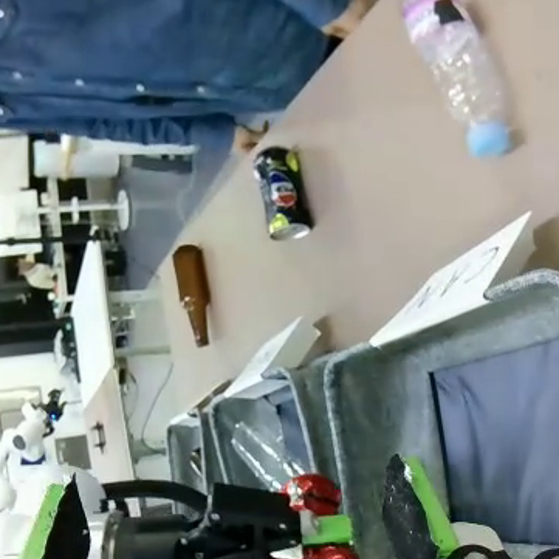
Q1. If you cut the picture in two and binned the half with the part of the grey basket at 377,406, which half, left or right, did you bin?
(A) right
(B) left
A1. (A) right

Q2. To keep the part of the grey basket at 377,406 in the shot while discarding one half, left or right, which half goes?
(A) right
(B) left
A2. (B) left

